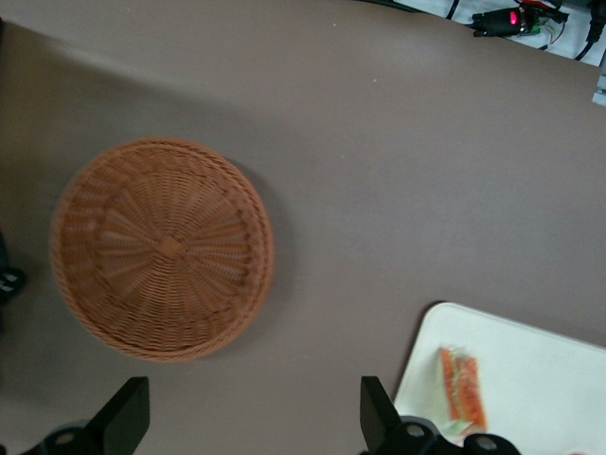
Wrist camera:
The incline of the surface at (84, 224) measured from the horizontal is 51 degrees.
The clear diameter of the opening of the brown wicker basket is 275 mm.
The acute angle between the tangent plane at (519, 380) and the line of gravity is 90 degrees.
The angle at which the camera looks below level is 86 degrees.
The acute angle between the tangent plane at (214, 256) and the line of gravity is 89 degrees.
